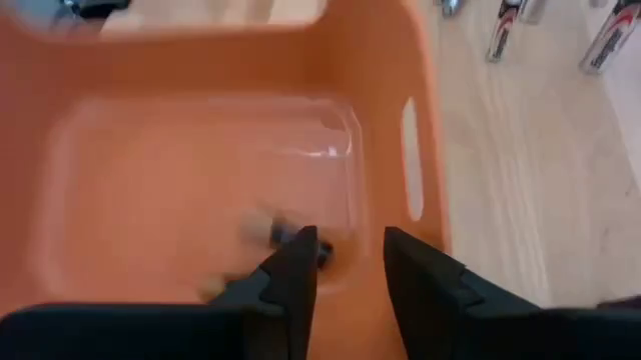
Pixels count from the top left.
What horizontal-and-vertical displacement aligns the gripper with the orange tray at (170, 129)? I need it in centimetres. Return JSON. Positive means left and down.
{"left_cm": 11.0, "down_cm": -1.4}

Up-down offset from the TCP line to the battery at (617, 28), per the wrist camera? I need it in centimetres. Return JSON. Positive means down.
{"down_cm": -7.2}

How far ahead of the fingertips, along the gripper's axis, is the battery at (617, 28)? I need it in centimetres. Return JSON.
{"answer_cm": 9.6}

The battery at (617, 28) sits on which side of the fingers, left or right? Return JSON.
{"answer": "right"}

